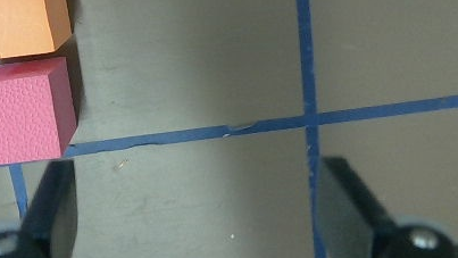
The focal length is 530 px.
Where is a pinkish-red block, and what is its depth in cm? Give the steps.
Position in the image: (19, 108)
Edges: (12, 64), (28, 160)
Size in pixels = sqrt((28 - 12)^2 + (160 - 64)^2) = 97 px
Actual size: about 7.2 cm
Distance from the camera = focal length * actual size / size in pixels = 530 * 7.2 / 97 = 39.3 cm
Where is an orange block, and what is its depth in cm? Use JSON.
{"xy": [11, 13], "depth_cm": 34.7}
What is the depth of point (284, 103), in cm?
41.5
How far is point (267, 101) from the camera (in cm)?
41.5
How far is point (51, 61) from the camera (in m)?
0.40
